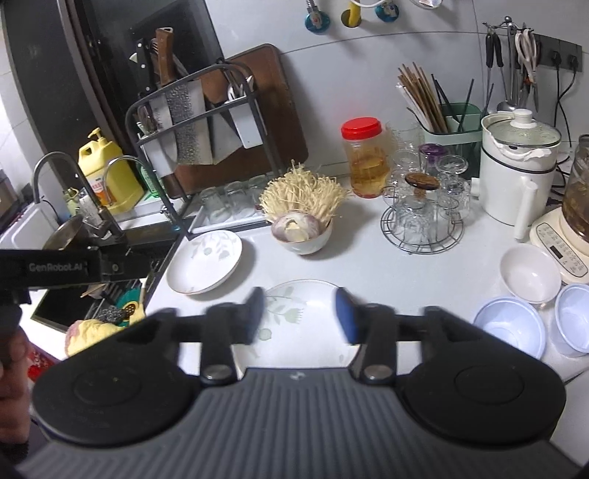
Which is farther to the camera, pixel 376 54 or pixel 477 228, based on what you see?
pixel 376 54

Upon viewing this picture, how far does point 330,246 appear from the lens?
0.543 meters

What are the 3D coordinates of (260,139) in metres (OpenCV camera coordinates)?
(-0.077, -0.175, 0.524)

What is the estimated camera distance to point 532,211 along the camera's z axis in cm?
34.0

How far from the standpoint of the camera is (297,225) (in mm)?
465

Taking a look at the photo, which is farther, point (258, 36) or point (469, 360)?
point (258, 36)

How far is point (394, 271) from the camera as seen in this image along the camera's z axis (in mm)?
449

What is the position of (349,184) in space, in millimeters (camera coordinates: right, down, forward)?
(134, -109, 696)

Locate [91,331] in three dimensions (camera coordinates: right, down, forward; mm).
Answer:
(-499, 252, 482)

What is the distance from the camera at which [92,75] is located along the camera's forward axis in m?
0.668

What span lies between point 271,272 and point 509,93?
0.695m

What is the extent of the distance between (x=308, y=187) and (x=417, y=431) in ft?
1.644

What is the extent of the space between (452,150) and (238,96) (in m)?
0.473

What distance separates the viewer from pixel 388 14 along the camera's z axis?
0.431 metres

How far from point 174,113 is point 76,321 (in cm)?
61.0

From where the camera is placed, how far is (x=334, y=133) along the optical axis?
0.648 meters

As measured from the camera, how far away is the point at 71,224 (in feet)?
2.966

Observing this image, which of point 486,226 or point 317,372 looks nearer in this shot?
point 317,372

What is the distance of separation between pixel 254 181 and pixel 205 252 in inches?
8.29

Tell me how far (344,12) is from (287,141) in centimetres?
33.8

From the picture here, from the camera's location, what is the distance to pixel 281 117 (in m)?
0.585
